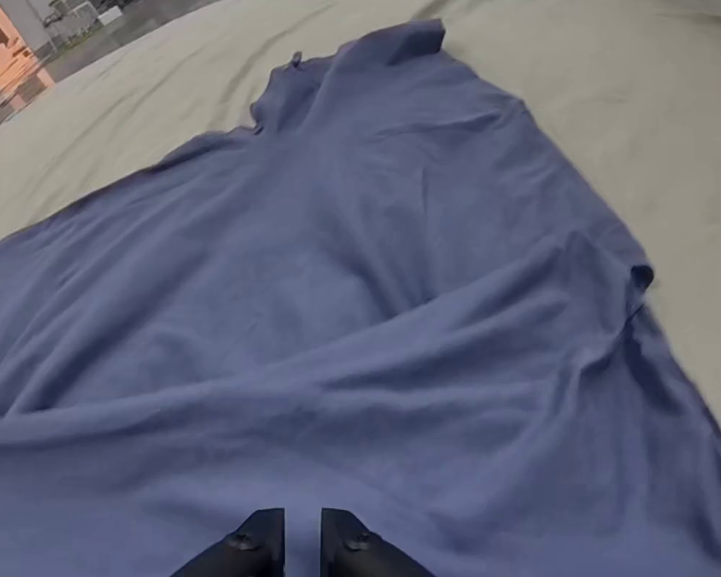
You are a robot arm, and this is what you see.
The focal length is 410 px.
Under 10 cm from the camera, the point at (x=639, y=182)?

no

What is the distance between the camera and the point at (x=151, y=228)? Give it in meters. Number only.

0.286

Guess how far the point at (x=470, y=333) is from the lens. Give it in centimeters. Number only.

18.1

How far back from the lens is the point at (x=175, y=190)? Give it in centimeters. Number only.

30.8

